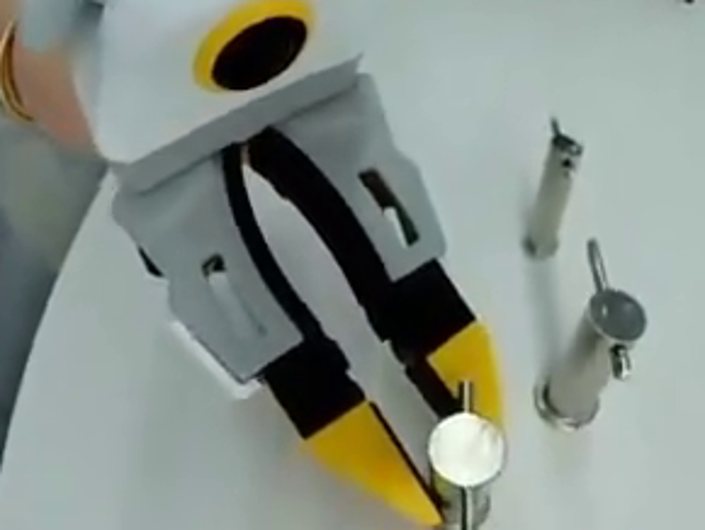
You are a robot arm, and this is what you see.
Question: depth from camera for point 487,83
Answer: About 33.2 cm

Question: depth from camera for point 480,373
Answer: About 14.5 cm

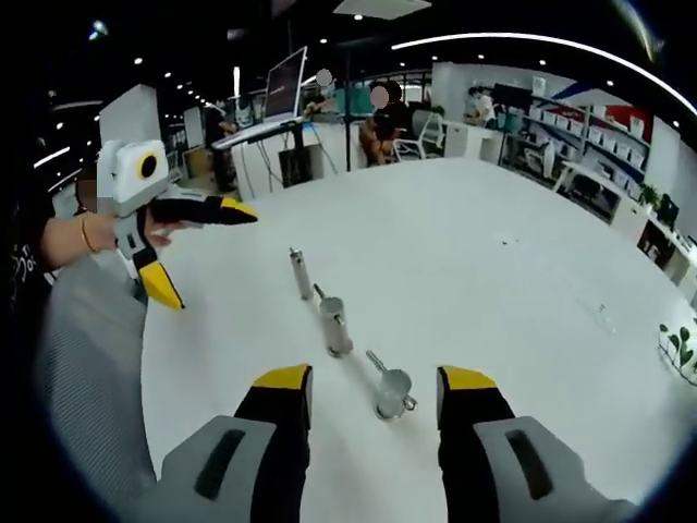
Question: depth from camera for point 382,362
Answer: About 20.4 cm

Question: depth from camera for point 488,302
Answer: About 25.4 cm

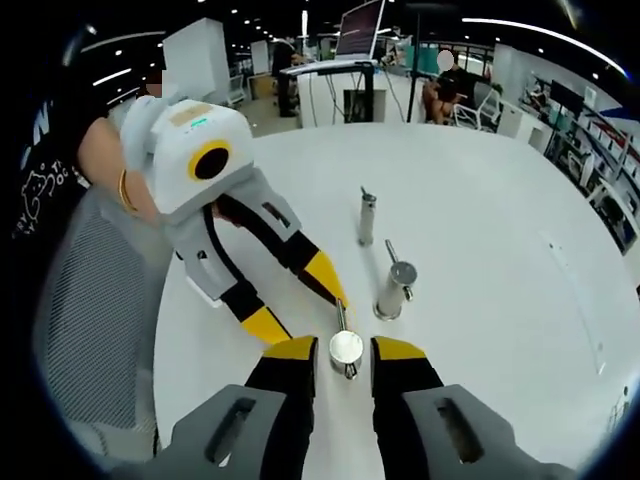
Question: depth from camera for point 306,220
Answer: About 26.4 cm

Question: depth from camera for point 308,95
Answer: About 160.3 cm

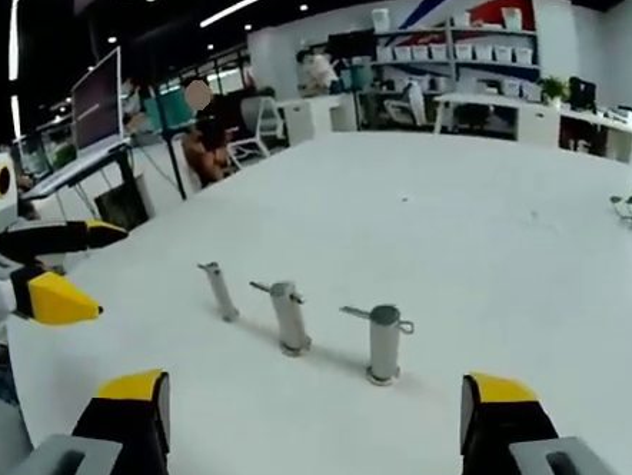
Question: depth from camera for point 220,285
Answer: About 26.8 cm

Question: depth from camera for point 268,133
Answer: About 364.6 cm

